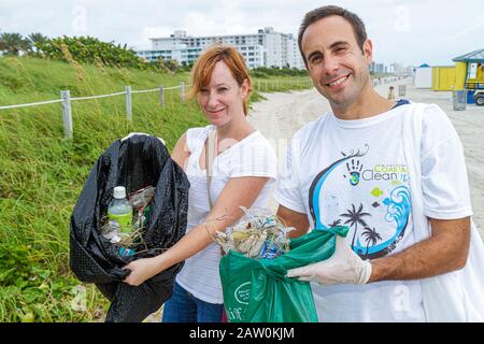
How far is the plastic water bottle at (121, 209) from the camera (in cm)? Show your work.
Endpoints: (120, 185), (120, 232)
Actual span ≈ 17.4 cm
Span in pixels = 232 - 185 = 47 px
Focal length ≈ 440 px
Distance from the camera = focal length · actual span / span in pixels = 440 · 17.4 / 47 = 162.9 cm
